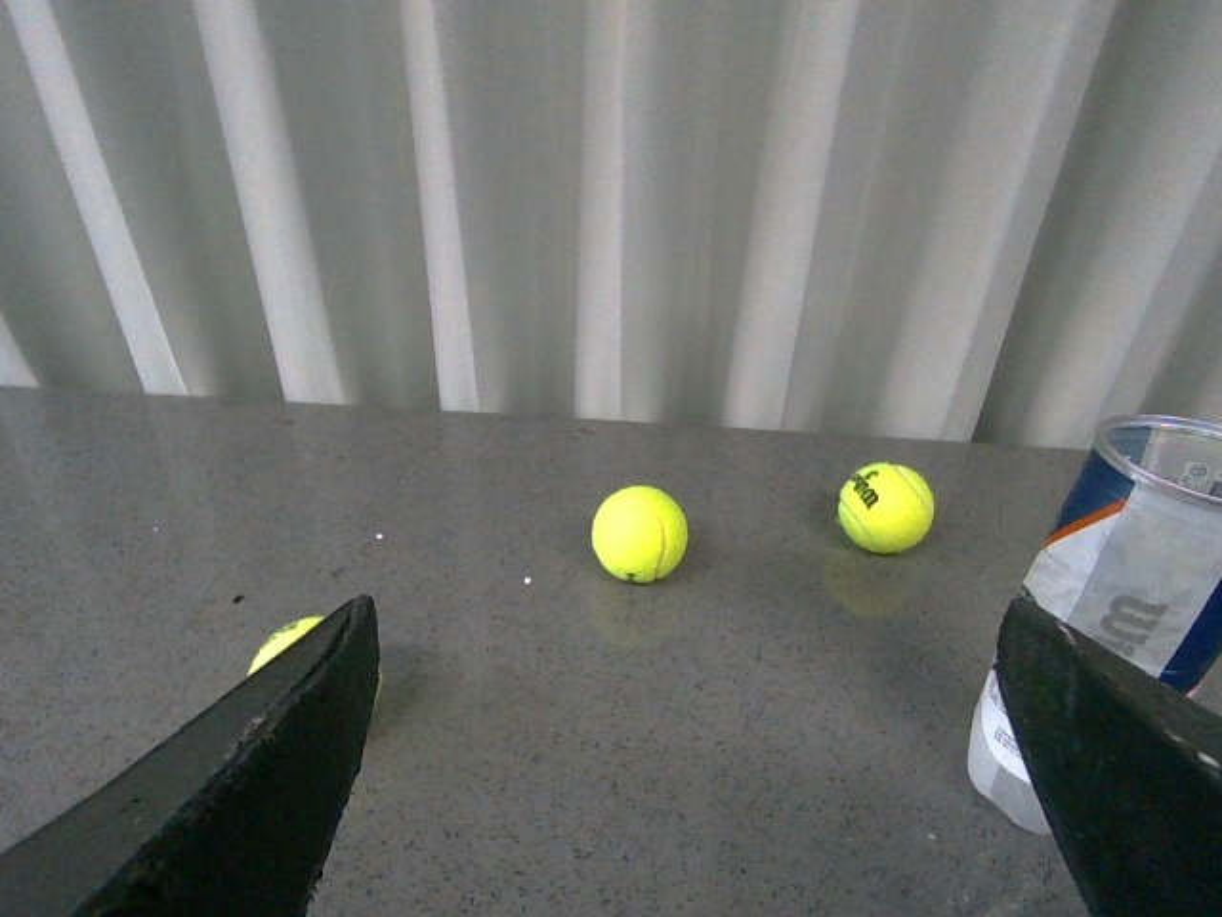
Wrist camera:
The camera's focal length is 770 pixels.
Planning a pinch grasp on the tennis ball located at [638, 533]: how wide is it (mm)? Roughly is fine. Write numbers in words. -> sixty-five millimetres
